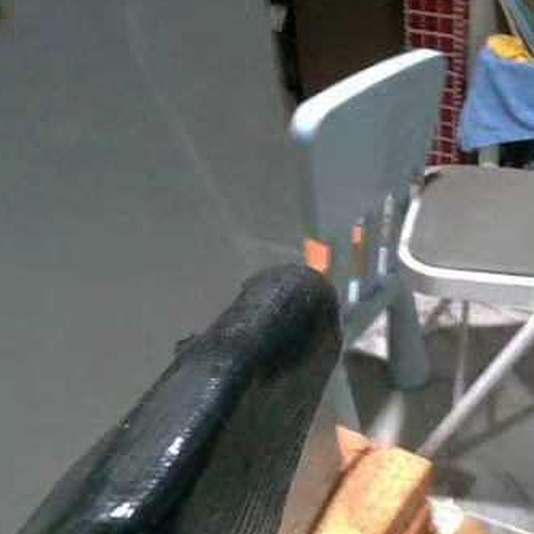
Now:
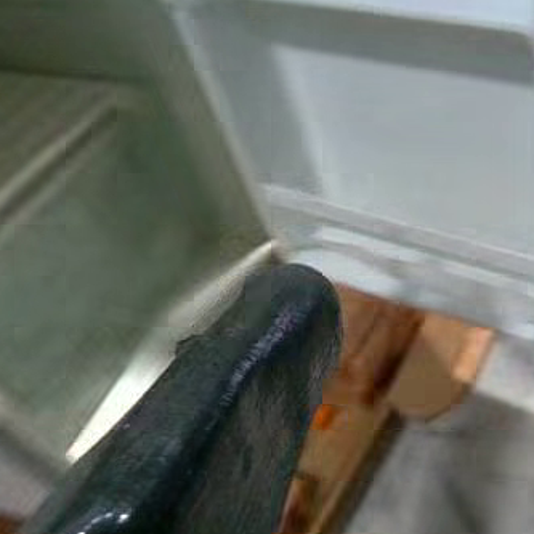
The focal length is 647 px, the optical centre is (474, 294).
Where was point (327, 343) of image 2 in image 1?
on the gripper
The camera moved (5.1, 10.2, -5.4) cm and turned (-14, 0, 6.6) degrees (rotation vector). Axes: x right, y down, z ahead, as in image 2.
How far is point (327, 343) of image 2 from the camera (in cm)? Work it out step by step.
Same point in image 1: it moves with the camera, so can't triangulate
Estimated depth ≈ 10.1 cm
